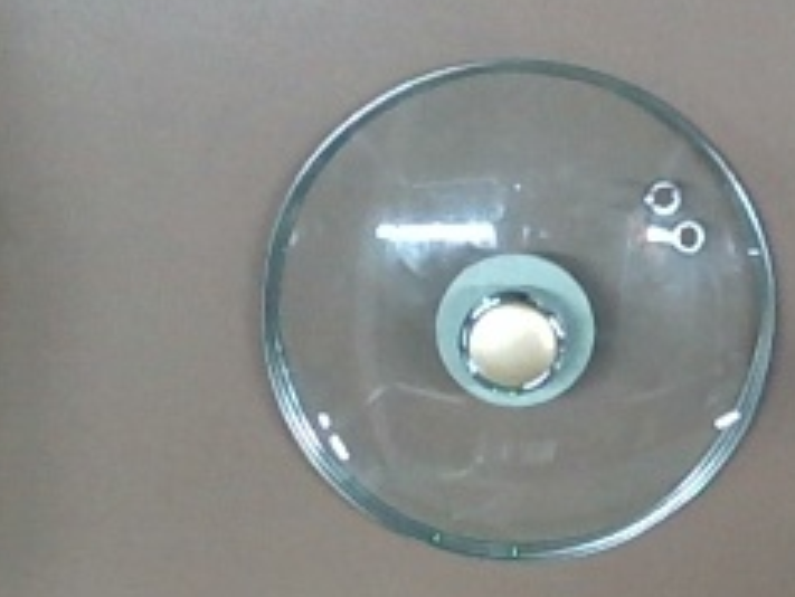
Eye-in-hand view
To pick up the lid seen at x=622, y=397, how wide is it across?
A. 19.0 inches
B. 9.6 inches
B
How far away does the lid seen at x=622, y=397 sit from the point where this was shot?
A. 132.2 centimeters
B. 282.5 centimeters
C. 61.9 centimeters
C
